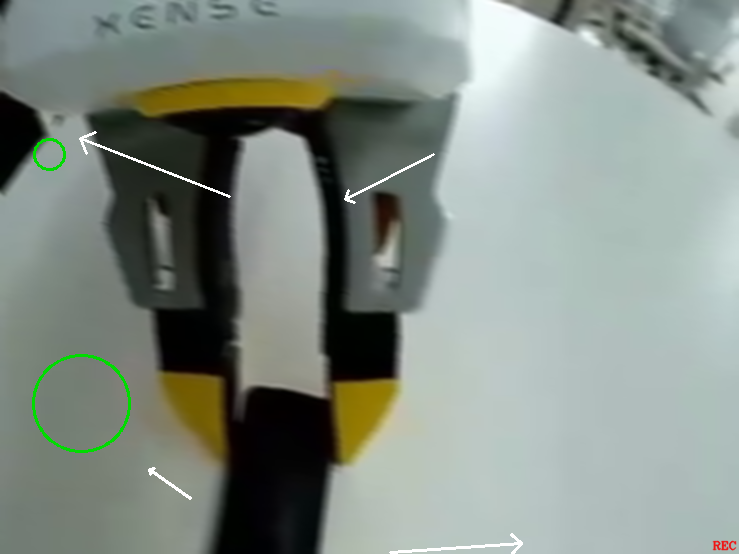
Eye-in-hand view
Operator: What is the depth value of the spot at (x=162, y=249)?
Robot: 12.5 centimeters.
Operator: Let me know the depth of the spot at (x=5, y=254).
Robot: 19.9 centimeters.
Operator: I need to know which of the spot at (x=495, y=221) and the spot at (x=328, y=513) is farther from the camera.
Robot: The spot at (x=495, y=221).
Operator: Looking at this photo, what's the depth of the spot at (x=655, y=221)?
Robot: 32.5 centimeters.
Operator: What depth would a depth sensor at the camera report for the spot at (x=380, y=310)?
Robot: 13.0 centimeters.
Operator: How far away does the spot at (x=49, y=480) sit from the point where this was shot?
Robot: 13.9 centimeters.
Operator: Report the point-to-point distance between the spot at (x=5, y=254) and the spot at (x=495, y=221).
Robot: 28.2 centimeters.
